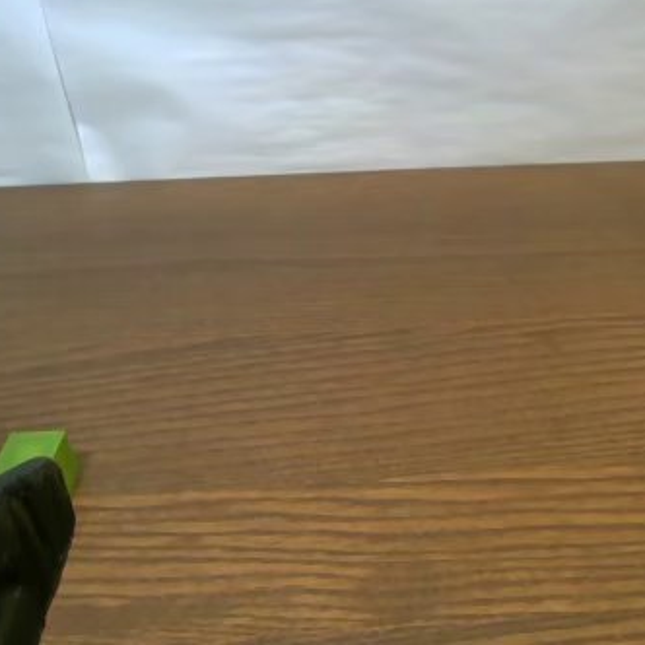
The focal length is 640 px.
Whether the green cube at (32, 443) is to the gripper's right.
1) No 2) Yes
1)

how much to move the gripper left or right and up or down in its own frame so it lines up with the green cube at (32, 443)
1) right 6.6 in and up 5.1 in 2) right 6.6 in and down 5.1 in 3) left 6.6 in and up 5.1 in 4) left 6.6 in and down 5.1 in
4)

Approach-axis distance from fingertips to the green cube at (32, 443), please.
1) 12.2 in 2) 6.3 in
2)

